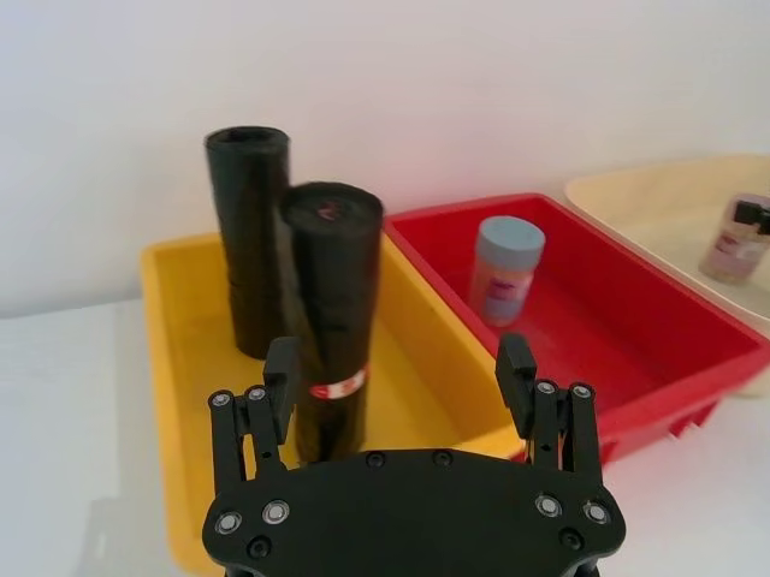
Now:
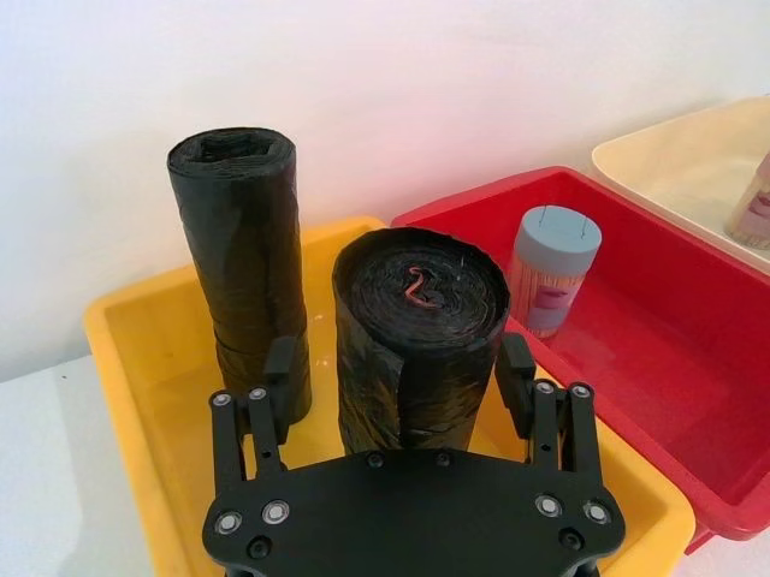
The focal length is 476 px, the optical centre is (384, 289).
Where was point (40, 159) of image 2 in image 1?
[129, 144]
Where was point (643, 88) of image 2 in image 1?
[626, 137]
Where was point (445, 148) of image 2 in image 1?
[437, 170]
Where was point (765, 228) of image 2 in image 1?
[727, 264]
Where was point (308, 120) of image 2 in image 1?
[322, 136]
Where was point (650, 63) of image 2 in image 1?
[631, 115]
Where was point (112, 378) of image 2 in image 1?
[151, 292]
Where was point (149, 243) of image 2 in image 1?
[195, 216]
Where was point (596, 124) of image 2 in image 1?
[581, 164]
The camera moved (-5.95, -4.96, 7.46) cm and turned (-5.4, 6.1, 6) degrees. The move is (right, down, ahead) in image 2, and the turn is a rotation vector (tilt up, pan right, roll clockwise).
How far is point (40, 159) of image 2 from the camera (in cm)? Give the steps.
In image 1: (129, 144)
Lens distortion: small
With the camera's turn undone = (129, 144) rotated by (5.4, -6.1, -6) degrees = (31, 115)
Parallax in y = 115 - 159 = -44 px
Pixels from centre = 115 - 289 = -174 px
Depth = (focal length * move down - pixels from centre * move ahead) / parallax = (476 * (-4.96) - (-174) * 7.46) / (-44) = (-2360.96 - (-1298.04)) / (-44) = -1062.92 / (-44) = 24.2 cm
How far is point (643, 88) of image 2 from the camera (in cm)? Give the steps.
In image 1: (626, 137)
Lens distortion: small
With the camera's turn undone = (626, 137) rotated by (5.4, -6.1, -6) degrees = (554, 72)
Parallax in x = 554 - 643 = -89 px
Pixels from centre = 554 - 384 = 170 px
Depth = (focal length * move right - pixels from centre * move ahead) / parallax = (476 * (-5.95) - 170 * 7.46) / (-89) = (-2832.2 - 1268.2) / (-89) = -4100.4 / (-89) = 46.1 cm
